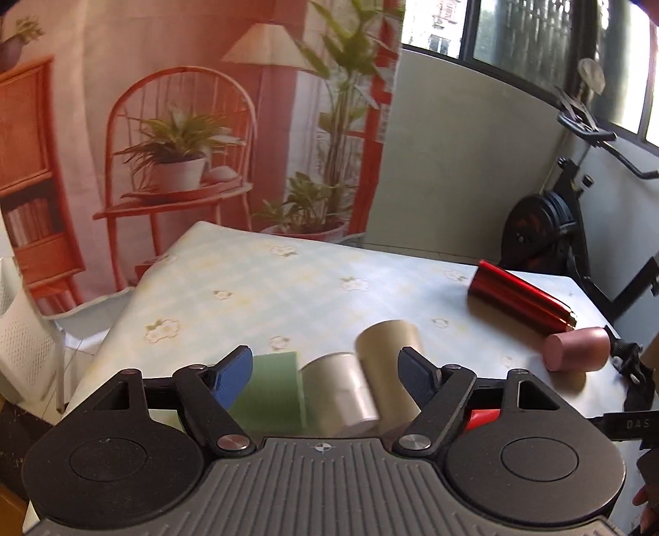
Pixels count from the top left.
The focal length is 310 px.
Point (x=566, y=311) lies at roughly 36.0 centimetres from the camera.
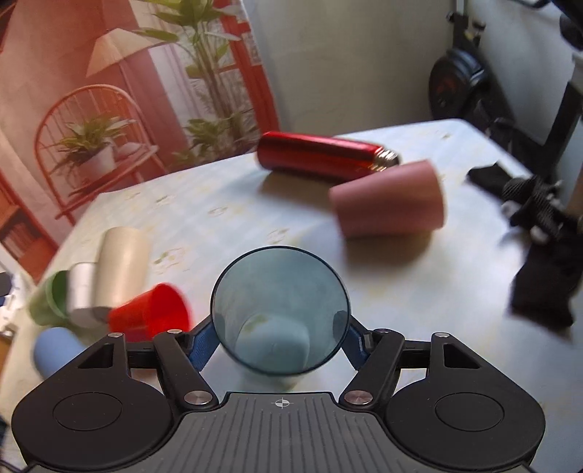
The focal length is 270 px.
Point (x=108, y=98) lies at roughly 68.3 centimetres from the camera.
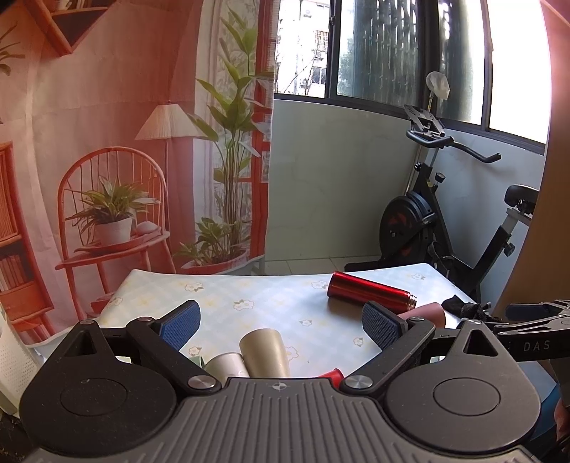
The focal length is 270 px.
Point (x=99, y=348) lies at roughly 6.6 centimetres from the camera.
